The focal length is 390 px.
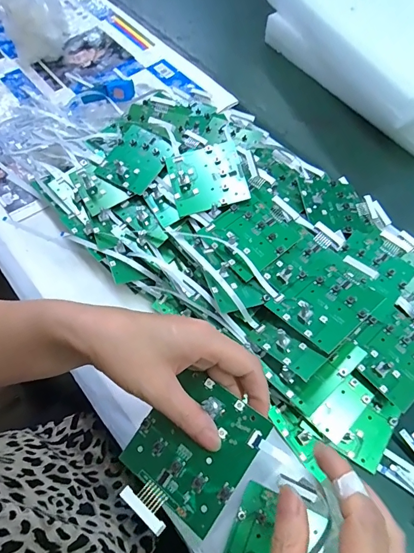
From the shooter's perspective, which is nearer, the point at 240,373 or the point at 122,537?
the point at 240,373

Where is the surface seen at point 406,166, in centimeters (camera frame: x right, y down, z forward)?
(28.8, -16.0, 57.1)

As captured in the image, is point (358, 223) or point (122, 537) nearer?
point (122, 537)

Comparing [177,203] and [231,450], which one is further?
[177,203]

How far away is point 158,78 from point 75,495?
59.5 centimetres

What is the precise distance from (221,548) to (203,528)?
0.385 ft

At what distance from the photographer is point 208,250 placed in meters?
0.395

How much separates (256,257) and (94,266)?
0.653 feet

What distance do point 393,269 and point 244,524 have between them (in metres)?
0.286

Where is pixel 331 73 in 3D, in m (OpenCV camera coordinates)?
(0.193, -0.313, 0.608)

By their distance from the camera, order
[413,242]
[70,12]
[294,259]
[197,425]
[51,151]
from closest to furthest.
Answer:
[197,425]
[294,259]
[413,242]
[51,151]
[70,12]

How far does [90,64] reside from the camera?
2.174 feet

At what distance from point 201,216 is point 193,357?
0.214 meters

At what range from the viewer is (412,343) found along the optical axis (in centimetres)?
38.0

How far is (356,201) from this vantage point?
0.488 m

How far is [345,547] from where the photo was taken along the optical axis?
19.6 cm

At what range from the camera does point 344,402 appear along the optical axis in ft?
1.203

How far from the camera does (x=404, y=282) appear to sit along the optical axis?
40.5cm

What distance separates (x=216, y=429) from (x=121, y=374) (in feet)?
0.231

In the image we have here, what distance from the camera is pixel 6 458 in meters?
0.355

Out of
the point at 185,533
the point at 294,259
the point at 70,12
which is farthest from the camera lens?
the point at 70,12

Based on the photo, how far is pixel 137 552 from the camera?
0.355m

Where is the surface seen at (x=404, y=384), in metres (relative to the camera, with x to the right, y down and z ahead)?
(0.182, 0.099, 0.360)
